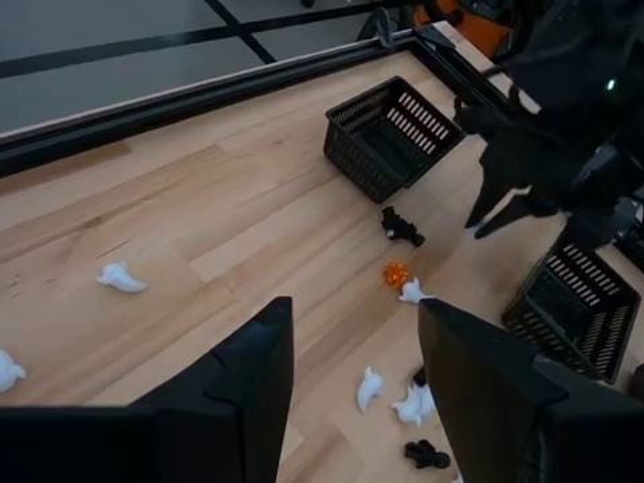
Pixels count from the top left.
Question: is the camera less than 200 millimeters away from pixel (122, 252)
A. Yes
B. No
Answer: B

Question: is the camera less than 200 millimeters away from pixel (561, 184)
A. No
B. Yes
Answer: A

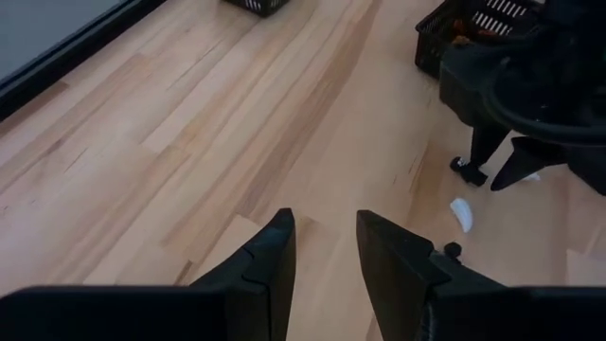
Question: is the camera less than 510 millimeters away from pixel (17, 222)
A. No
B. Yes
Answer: B

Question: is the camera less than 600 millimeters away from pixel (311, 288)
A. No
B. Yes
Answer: B

